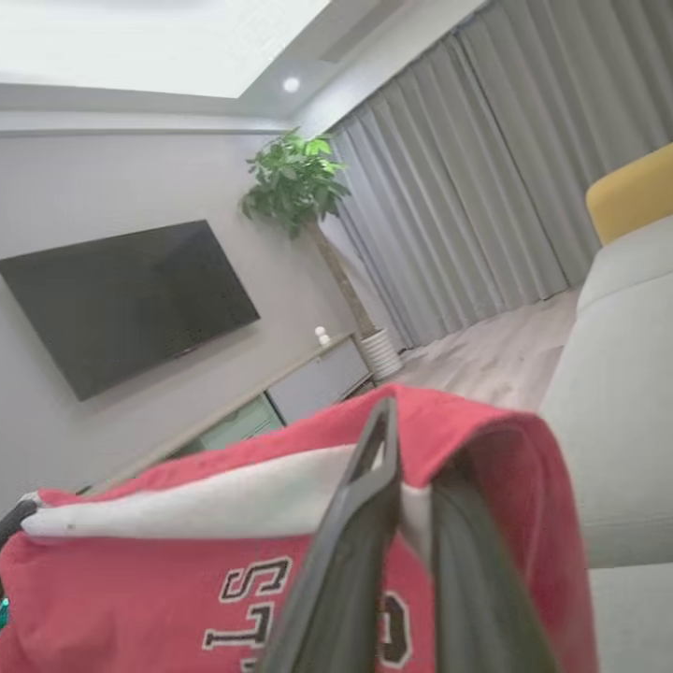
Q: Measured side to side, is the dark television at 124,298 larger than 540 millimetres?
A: yes
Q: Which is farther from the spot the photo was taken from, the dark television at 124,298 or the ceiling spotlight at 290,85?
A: ceiling spotlight
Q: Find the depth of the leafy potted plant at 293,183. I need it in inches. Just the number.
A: 132.2
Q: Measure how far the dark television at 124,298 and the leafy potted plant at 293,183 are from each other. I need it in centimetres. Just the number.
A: 151.8
